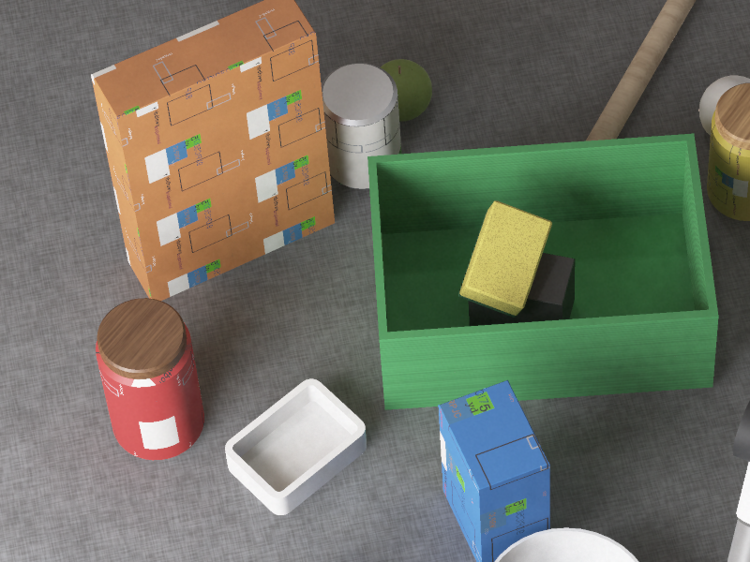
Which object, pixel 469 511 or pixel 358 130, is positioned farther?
pixel 358 130

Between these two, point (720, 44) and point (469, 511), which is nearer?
point (469, 511)

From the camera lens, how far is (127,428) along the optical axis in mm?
2850

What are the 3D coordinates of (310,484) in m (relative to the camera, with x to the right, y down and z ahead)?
(-0.057, 0.183, 2.850)

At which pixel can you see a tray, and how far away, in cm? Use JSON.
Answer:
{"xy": [295, 447], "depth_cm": 288.9}

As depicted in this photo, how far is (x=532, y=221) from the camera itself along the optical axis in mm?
2878

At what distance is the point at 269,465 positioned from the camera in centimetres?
288.0

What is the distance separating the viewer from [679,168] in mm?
2949

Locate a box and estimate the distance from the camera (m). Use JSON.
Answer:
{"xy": [493, 470], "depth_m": 2.696}

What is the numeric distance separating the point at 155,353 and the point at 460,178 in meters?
0.36

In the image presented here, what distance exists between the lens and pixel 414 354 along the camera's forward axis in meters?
2.83

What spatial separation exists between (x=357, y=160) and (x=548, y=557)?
0.45 metres

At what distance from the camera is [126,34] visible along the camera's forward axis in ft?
10.38

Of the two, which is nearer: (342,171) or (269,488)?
(269,488)

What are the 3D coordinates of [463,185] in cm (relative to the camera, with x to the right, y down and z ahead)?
(8.2, -8.8, 295.4)

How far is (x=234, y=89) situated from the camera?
278.7cm

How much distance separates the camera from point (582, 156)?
2.93m

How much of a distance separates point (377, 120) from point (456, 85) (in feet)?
0.57

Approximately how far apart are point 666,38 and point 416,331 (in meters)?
0.47
